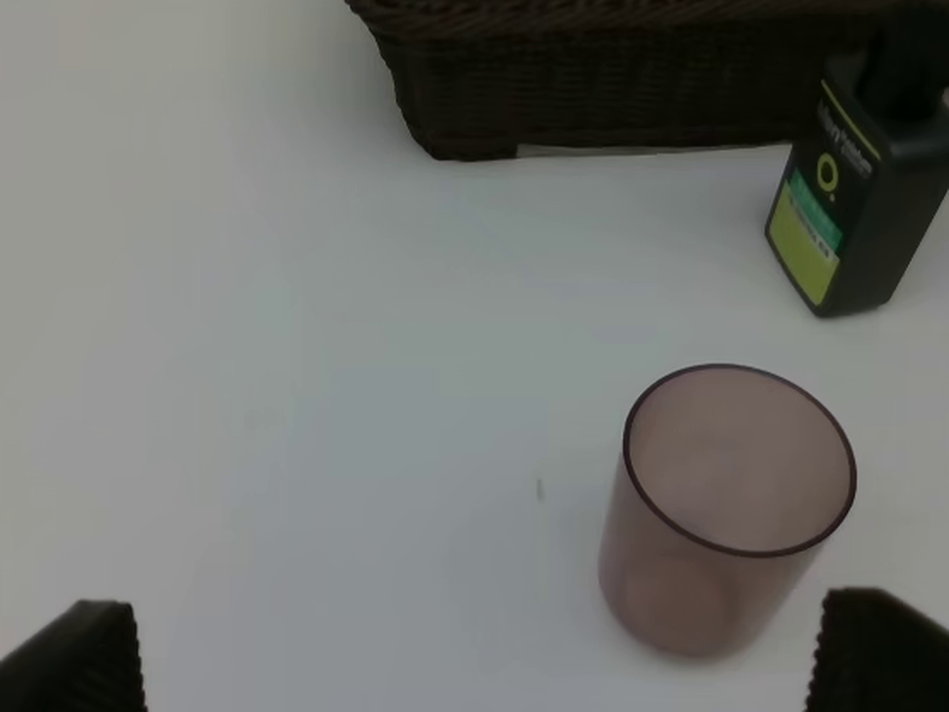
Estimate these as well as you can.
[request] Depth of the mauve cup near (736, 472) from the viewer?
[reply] I'd say 36.0 cm.
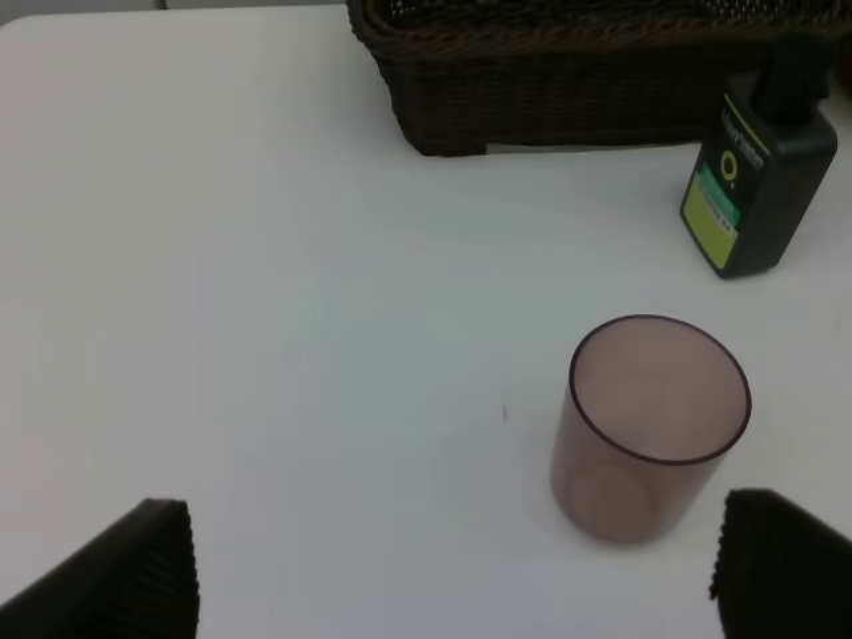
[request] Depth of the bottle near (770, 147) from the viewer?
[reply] I'd say 39.4 cm.
